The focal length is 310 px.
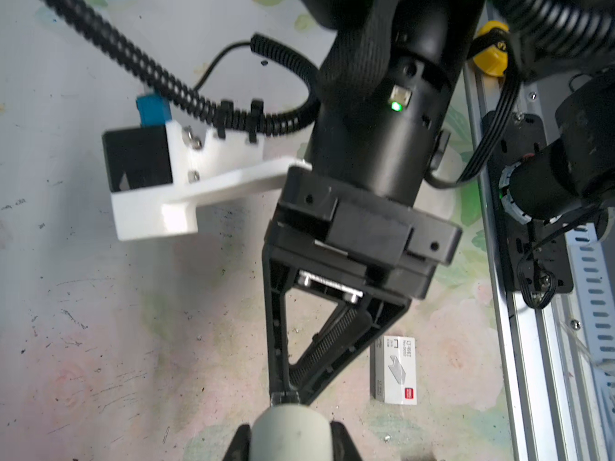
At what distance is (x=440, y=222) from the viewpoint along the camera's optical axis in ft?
0.369

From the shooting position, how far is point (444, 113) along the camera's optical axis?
137 millimetres

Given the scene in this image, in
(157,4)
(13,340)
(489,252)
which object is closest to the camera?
(13,340)

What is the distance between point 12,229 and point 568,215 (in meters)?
0.560

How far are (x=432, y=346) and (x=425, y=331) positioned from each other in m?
0.015

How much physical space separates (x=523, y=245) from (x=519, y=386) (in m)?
0.132

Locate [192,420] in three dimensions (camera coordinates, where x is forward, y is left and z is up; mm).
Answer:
(252, 100, -154)

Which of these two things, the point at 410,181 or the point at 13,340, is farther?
the point at 13,340

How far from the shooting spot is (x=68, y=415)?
239 millimetres

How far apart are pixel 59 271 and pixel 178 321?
0.393ft

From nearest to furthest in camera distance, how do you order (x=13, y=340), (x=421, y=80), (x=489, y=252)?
1. (x=421, y=80)
2. (x=13, y=340)
3. (x=489, y=252)

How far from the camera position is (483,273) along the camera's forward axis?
0.337 m

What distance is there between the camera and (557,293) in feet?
1.094

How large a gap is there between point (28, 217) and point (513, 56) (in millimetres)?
381

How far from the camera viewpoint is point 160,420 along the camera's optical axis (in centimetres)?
24.8

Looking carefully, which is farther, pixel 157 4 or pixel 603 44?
pixel 157 4

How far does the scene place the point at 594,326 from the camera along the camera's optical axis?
1.099 ft

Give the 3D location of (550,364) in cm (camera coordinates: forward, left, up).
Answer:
(31.7, -24.2, -12.6)

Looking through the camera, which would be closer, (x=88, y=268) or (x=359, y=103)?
(x=359, y=103)

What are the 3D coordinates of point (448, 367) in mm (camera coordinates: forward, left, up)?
(301, -136, -125)

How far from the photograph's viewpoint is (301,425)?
0.253 feet

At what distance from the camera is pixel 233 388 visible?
0.265 m

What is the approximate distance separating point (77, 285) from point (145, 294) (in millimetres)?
62
